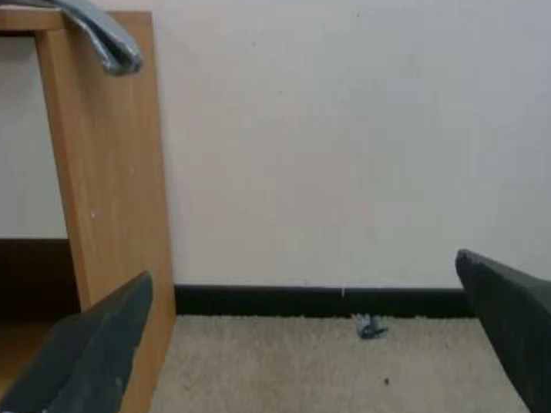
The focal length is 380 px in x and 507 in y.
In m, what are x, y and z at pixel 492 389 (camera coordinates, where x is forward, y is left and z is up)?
(0.675, -0.404, -0.255)

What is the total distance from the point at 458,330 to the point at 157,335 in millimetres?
626

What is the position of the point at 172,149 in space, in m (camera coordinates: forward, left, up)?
(0.729, 0.200, 0.082)

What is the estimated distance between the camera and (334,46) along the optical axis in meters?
0.684

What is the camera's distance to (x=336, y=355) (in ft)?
2.377

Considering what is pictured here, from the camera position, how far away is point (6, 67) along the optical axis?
0.348m

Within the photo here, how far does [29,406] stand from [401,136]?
0.739 m

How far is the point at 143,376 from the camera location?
0.584 m

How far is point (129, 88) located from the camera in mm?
539

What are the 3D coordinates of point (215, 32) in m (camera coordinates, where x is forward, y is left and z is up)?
(0.671, 0.106, 0.229)

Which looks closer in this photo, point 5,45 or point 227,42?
point 5,45

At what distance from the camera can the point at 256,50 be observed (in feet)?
2.235

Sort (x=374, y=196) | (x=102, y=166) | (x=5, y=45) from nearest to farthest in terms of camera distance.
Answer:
(x=5, y=45)
(x=102, y=166)
(x=374, y=196)

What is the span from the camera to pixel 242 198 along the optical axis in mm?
764

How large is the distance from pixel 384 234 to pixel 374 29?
310 millimetres

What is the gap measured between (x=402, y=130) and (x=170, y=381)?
559mm

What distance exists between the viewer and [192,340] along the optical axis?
2.417ft

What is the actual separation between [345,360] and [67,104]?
1.867 ft

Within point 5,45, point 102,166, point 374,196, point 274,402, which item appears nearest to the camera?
point 5,45

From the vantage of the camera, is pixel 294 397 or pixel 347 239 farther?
pixel 347 239

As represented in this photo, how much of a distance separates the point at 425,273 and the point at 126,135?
646 mm

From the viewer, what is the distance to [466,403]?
2.123 ft

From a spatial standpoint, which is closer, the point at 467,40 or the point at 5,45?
the point at 5,45
